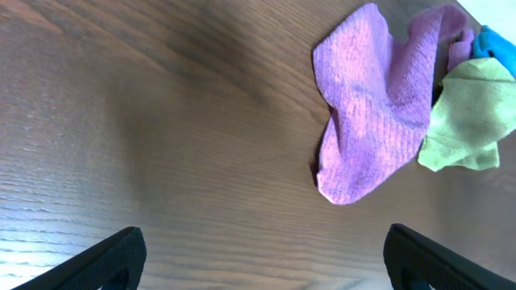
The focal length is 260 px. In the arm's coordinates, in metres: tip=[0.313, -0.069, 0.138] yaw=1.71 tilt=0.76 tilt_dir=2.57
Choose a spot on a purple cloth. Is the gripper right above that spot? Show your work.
Purple cloth: pixel (373, 69)
Where the gripper would land: (166, 198)
Offset right in the image ~ 0.255 m
Offset up in the image ~ 0.160 m
Image right, in the arm's axes = (cos(yaw), sin(yaw)) = (cos(1.71), sin(1.71)) = (-0.139, 0.990)
Image up, in the arm's axes = (-sin(yaw), cos(yaw)) = (-0.990, -0.139)
Move = offset right * image right + offset up * image up = 0.255 * (-0.139, 0.990) + 0.160 * (-0.990, -0.139) = (-0.194, 0.230) m
New position = tip + move = (0.313, -0.069) + (-0.194, 0.230) = (0.119, 0.161) m
Distance to move = sqrt((-0.194)**2 + 0.230**2) = 0.301 m
Lined up (within 0.02 m)? 0.301 >= 0.02, so no
